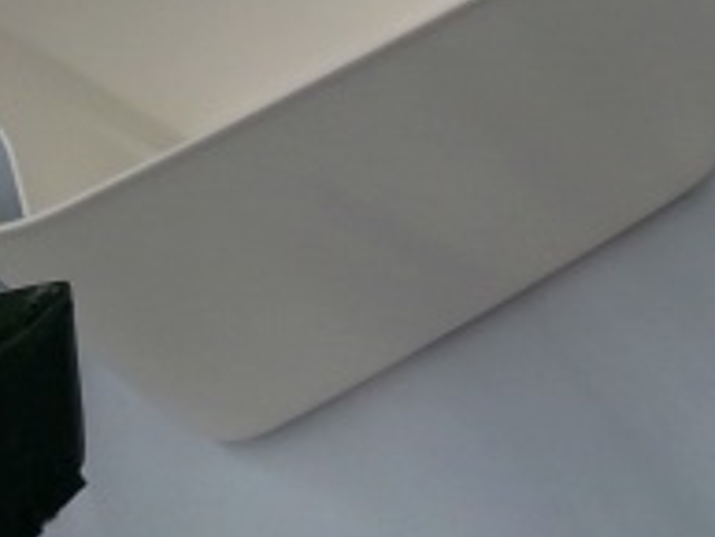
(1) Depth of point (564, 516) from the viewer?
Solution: Roughly 259 mm.
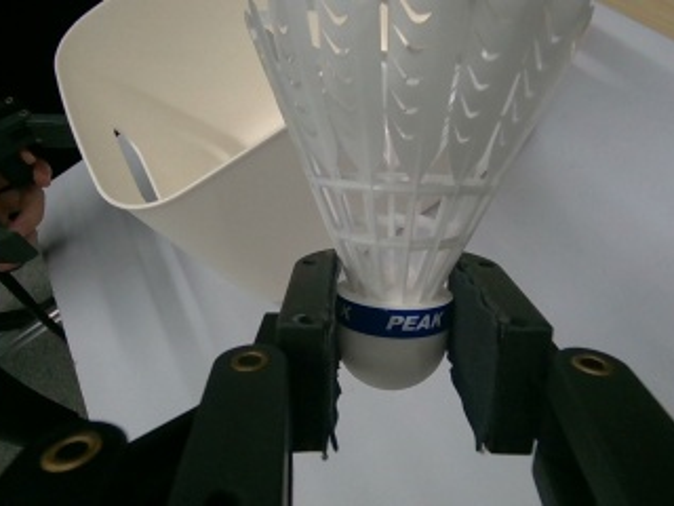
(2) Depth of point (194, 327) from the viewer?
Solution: Roughly 341 mm.
